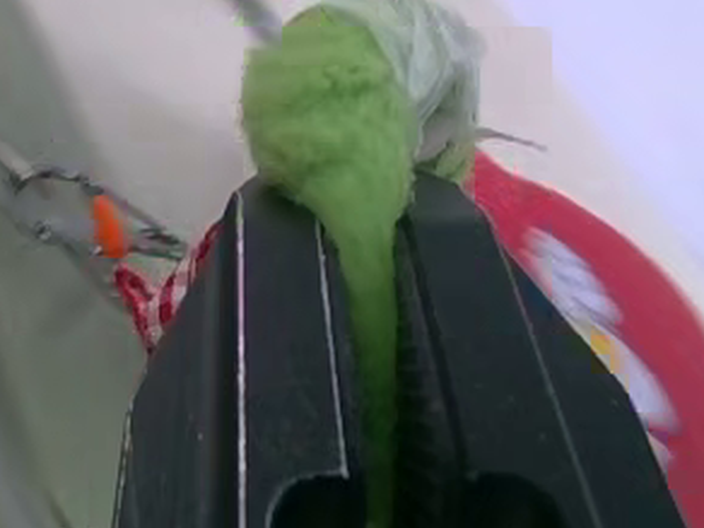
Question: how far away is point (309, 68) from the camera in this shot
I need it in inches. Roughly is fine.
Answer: Approximately 3 in.

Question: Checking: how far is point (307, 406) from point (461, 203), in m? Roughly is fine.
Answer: Approximately 0.03 m.

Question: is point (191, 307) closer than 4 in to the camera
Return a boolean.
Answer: True

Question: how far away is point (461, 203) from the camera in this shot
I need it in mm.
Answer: Approximately 83 mm.

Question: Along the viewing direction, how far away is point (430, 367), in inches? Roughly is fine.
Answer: Approximately 3 in.

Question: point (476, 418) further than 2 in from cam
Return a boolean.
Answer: True

